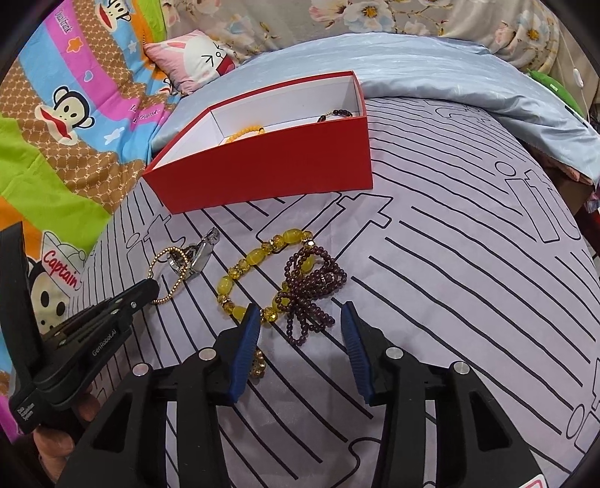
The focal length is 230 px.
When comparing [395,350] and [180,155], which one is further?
[180,155]

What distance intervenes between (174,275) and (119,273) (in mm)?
108

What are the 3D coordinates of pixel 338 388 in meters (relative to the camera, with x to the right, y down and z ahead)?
(0.020, 0.073, 0.109)

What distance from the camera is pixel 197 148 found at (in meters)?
0.283

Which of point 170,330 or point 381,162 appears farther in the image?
point 381,162

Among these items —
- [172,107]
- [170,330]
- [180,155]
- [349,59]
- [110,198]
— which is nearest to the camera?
[170,330]

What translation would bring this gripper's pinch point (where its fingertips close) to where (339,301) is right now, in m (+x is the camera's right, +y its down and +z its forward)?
(0.022, -0.007, 0.010)

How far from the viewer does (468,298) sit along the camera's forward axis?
113 millimetres

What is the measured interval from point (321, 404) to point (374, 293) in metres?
0.072

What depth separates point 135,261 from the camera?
219 mm

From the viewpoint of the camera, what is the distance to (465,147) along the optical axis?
0.185m

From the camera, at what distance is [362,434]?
0.091 metres

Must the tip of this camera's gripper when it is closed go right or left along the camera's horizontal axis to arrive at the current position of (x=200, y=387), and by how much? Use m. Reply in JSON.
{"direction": "left", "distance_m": 0.033}

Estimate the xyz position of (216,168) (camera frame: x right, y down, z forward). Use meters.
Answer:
(-0.074, -0.073, 0.183)

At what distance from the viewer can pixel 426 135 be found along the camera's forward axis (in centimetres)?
21.1

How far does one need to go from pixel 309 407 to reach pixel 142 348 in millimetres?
148

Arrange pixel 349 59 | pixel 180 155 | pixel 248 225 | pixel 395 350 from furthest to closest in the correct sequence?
pixel 349 59 → pixel 180 155 → pixel 248 225 → pixel 395 350

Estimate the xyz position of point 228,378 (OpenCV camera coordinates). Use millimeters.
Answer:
(-24, 41, 65)

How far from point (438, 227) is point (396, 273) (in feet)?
0.167

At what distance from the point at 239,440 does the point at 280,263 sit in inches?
4.94

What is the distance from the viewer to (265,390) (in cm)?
11.8

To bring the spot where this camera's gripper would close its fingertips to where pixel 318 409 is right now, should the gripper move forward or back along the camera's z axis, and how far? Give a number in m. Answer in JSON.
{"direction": "back", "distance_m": 0.024}

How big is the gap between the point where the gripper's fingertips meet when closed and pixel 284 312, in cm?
2.0

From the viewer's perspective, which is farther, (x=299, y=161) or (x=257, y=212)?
(x=257, y=212)

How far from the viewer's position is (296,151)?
6.42 inches

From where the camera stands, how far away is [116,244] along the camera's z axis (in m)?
0.256

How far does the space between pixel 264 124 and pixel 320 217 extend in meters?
0.229
